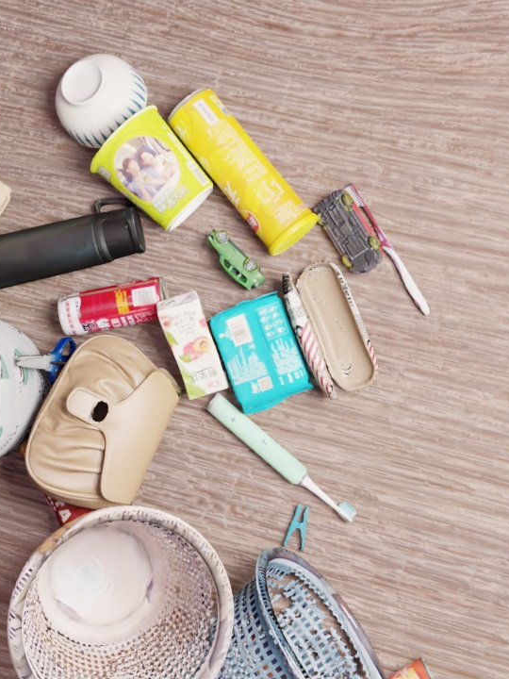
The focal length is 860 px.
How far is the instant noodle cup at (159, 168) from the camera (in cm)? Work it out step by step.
Opposite edges: (114, 130), (195, 211)
Real size: about 13.9 cm
Size in the image = sqrt((195 - 114)^2 + (211 - 130)^2) = 115 px
Depth = focal length * real size / size in the image = 860 * 13.9 / 115 = 103.9 cm
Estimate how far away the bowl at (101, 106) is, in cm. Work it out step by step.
Opposite edges: (62, 127), (130, 65)
Real size: about 11.4 cm
Size in the image = sqrt((130 - 62)^2 + (127 - 65)^2) = 92 px
Depth = focal length * real size / size in the image = 860 * 11.4 / 92 = 106.6 cm
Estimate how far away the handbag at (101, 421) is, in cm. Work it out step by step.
Opposite edges: (131, 342), (59, 501)
Real size: about 20.7 cm
Size in the image = sqrt((131 - 59)^2 + (501 - 342)^2) = 175 px
Depth = focal length * real size / size in the image = 860 * 20.7 / 175 = 101.7 cm
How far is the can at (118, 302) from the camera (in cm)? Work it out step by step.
Opposite edges: (58, 317), (166, 295)
Real size: about 13.7 cm
Size in the image = sqrt((166 - 58)^2 + (317 - 295)^2) = 110 px
Depth = focal length * real size / size in the image = 860 * 13.7 / 110 = 107.1 cm
